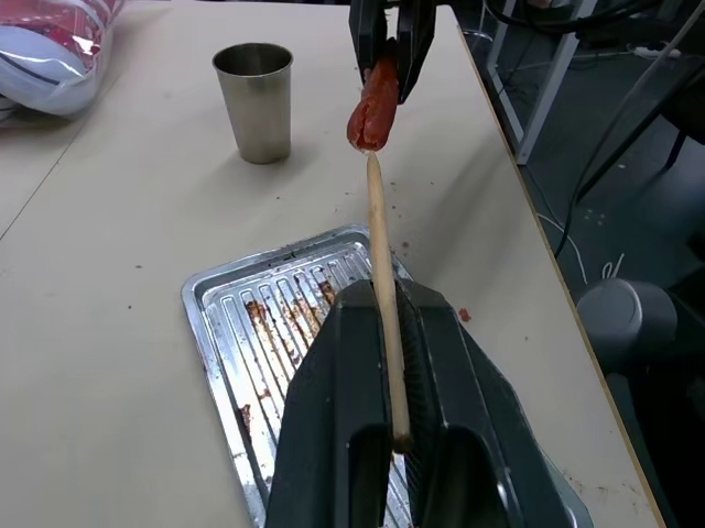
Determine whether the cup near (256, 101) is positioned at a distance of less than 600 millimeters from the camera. yes
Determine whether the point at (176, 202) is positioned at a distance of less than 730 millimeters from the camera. yes
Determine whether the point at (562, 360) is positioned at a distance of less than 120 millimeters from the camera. no
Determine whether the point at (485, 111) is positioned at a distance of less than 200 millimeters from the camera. no
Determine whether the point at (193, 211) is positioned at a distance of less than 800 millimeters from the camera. yes
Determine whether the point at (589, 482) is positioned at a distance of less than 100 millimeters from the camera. no
